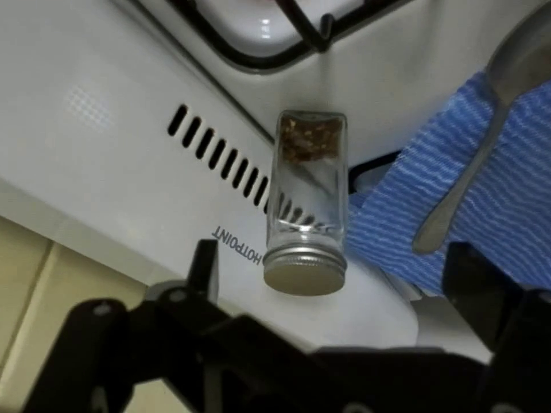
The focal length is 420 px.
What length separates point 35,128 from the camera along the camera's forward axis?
173 mm

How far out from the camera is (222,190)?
9.71 inches

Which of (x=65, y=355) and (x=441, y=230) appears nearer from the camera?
(x=65, y=355)

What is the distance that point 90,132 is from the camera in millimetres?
190

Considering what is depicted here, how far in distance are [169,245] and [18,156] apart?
0.08 metres

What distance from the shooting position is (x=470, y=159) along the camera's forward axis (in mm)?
253

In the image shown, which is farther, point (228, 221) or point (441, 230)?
point (441, 230)

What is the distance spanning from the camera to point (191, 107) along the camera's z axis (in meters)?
0.23

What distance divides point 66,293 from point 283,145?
0.17 metres

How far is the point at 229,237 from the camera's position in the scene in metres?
0.25

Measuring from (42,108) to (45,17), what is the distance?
3.9cm

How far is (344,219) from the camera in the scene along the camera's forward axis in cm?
22.4

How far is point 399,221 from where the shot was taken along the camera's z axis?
29.4 centimetres

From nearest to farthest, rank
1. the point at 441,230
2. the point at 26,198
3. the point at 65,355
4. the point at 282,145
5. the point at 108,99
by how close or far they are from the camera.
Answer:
1. the point at 65,355
2. the point at 26,198
3. the point at 108,99
4. the point at 282,145
5. the point at 441,230

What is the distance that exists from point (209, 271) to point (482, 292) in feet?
0.28

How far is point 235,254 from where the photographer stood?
25.2 centimetres

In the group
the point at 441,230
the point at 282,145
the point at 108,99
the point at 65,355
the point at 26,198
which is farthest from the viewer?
the point at 441,230

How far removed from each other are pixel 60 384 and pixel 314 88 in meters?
0.20

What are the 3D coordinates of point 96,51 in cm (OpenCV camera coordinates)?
(-8.4, -7.2, 19.2)

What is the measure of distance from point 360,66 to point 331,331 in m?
0.19

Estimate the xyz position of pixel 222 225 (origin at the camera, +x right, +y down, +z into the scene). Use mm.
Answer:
(-31, 11, 246)

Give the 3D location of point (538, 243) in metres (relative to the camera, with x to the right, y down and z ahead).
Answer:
(0.166, 0.024, 0.279)

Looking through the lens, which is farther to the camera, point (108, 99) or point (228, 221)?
point (228, 221)
